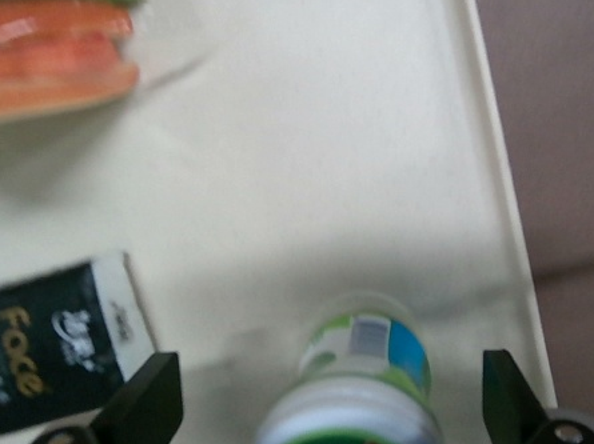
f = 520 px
### If I want the fingers aimed exactly at the wrapped sandwich at pixel (x=35, y=32), how do I shift them without going forward (m)? Just the number. Positive means right and up.
(-0.095, 0.098)

### Which would be closer to the fingertips, the green gum at pixel (x=355, y=412) or the black packet at pixel (x=35, y=347)?
green gum

### Would the tray at pixel (x=337, y=98) remain out ahead of the end effector after it moves 0.03 metres forward?
yes

### Gripper-frame vertical error to the tray at pixel (x=337, y=98) (m)? Just the number. Positive means up.
0.078

### How far is the wrapped sandwich at pixel (x=35, y=32) beyond where the jaws currently end, along the gripper axis (m)? Just the number.
0.017

